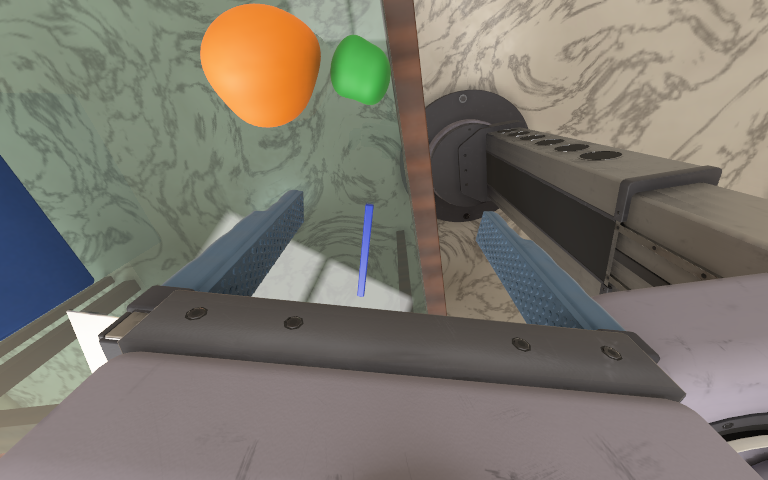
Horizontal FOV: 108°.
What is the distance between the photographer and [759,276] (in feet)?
0.64

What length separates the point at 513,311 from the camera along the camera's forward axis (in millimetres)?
1414

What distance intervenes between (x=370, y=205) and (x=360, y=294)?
0.475 feet

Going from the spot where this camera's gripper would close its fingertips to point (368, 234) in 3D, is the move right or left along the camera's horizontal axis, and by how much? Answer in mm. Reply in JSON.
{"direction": "left", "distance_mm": 28}

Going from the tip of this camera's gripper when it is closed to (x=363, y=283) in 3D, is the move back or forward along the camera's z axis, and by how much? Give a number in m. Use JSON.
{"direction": "forward", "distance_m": 0.218}

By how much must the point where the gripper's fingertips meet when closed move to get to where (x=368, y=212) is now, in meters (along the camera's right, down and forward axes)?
(-0.027, -0.019, 0.167)

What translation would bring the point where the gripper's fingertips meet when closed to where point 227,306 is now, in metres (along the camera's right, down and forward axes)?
(-0.047, 0.035, -0.134)

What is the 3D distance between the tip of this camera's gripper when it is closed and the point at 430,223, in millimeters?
215

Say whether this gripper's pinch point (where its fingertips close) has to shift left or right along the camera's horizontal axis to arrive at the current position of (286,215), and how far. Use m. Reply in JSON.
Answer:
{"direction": "left", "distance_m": 0.064}

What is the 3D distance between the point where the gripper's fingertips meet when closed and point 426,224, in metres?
0.21

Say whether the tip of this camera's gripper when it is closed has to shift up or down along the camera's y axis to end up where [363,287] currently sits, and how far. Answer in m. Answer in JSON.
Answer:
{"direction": "down", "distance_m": 0.089}

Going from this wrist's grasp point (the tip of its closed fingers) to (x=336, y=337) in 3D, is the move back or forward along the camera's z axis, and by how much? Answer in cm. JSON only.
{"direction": "back", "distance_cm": 13.9}

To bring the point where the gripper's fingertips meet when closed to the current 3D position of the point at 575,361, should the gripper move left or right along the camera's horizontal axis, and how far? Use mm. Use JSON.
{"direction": "right", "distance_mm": 41}

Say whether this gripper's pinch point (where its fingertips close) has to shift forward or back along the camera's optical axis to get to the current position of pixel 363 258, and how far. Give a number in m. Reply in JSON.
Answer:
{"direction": "forward", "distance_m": 0.199}

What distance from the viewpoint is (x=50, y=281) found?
1.263ft

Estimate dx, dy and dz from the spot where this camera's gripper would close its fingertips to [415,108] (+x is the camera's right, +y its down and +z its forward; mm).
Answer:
(32, -144, 139)

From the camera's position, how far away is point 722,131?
1030 millimetres

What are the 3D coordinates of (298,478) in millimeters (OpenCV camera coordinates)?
(-13, 36, 42)
